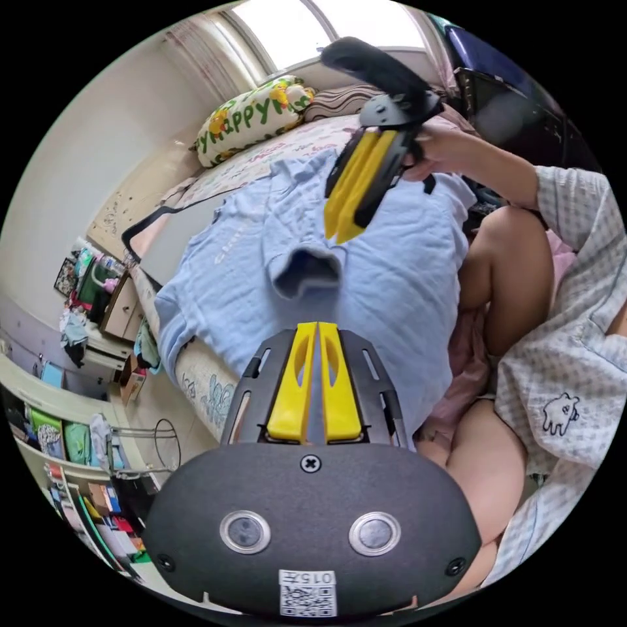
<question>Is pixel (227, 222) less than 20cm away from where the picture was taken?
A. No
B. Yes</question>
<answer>A</answer>
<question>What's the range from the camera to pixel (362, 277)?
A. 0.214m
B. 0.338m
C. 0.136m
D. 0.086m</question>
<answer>A</answer>
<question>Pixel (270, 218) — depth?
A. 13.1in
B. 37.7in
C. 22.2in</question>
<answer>A</answer>
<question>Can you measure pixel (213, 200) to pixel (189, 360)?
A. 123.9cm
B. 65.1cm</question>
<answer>B</answer>
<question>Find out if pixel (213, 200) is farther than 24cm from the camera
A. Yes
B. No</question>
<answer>A</answer>
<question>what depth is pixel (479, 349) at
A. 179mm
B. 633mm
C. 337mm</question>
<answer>C</answer>
